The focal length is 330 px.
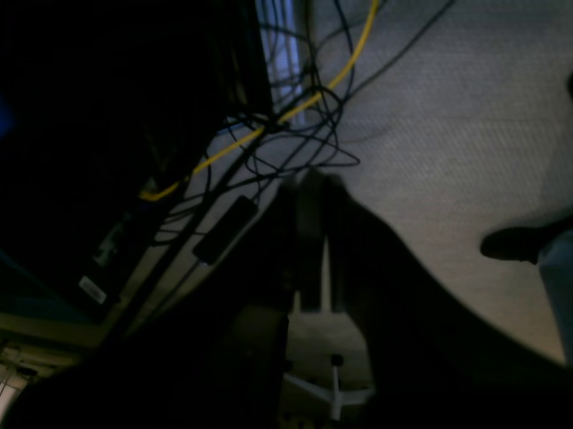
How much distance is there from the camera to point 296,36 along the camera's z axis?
0.552 meters

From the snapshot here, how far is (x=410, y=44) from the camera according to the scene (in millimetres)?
548

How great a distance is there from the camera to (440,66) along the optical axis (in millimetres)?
558

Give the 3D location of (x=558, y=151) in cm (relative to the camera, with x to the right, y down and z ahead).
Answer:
(55.5, -12.9, 61.0)

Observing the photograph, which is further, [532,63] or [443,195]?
[443,195]

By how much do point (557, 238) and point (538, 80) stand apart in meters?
0.387

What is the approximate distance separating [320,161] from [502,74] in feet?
1.274

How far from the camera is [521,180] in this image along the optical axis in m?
0.669

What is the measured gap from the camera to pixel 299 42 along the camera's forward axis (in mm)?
557

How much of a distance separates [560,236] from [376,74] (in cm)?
57.7

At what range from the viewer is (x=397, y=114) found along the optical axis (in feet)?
2.086

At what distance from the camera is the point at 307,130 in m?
0.697

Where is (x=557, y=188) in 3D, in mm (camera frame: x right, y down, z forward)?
(601, -58, 663)

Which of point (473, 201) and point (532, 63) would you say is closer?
point (532, 63)

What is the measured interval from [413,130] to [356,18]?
24.1cm

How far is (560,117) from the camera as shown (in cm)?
56.7

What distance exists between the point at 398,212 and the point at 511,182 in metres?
0.261

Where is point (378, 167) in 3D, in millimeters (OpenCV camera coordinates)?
(212, -107, 731)

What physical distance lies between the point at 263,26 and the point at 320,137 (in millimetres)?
240

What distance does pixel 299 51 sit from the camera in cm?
56.8
